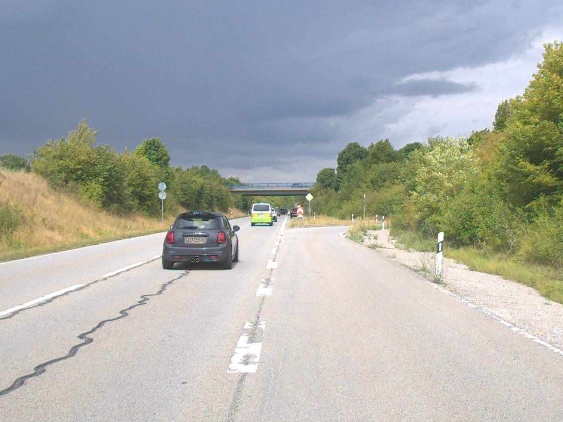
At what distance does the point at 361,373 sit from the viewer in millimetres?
6385

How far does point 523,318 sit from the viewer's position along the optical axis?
32.2ft

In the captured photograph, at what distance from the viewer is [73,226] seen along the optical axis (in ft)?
133

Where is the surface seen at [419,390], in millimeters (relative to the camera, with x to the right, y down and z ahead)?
(1147, 1430, 5793)

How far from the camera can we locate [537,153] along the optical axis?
2309cm

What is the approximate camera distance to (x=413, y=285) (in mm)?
13675

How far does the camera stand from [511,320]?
945 cm

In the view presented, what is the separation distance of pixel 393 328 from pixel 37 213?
30.3 m

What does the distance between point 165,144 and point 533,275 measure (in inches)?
2563

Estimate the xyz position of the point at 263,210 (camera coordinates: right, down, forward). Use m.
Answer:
(-1.60, 0.00, 61.76)

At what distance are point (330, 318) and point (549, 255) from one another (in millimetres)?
10909

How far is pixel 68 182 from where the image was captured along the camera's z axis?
52328 millimetres

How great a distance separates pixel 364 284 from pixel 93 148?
43657mm

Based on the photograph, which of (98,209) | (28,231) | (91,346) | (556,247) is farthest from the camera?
(98,209)

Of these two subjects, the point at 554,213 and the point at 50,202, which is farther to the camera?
the point at 50,202

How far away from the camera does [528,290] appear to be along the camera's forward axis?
15181 mm

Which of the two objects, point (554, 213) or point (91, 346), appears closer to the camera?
point (91, 346)

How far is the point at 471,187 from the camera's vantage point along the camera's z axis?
29.0 metres

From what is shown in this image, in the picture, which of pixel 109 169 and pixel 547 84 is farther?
pixel 109 169

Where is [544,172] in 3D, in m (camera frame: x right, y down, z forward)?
(8.08, -1.13, 21.21)

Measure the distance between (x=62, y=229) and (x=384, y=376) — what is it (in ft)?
111

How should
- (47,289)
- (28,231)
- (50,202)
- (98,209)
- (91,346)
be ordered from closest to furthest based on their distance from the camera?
(91,346), (47,289), (28,231), (50,202), (98,209)

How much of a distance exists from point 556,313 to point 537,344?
3.47 meters
